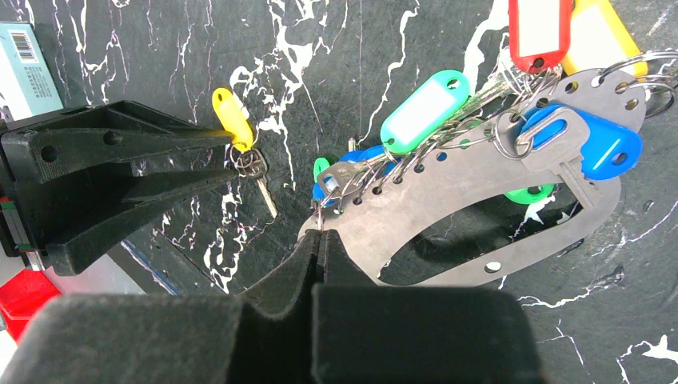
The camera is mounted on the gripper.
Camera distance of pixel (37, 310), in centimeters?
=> 62.1 cm
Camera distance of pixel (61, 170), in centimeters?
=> 17.0 cm
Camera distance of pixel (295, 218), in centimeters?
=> 25.5 cm
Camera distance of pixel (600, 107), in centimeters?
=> 13.0 cm
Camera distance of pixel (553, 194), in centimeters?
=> 16.0 cm
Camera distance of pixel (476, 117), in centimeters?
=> 15.9 cm
